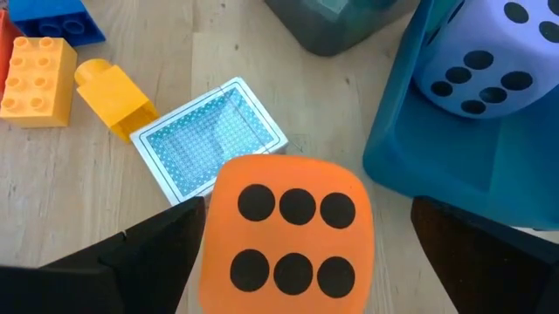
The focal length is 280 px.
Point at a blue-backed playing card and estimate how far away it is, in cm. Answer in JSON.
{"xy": [222, 127], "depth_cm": 20.3}
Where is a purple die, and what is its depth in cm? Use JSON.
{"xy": [486, 72], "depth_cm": 19.6}
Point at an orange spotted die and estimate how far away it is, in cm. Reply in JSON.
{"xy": [288, 258], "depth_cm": 12.2}
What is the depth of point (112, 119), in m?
0.183
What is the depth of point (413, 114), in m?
0.244
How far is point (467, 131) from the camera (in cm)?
24.5
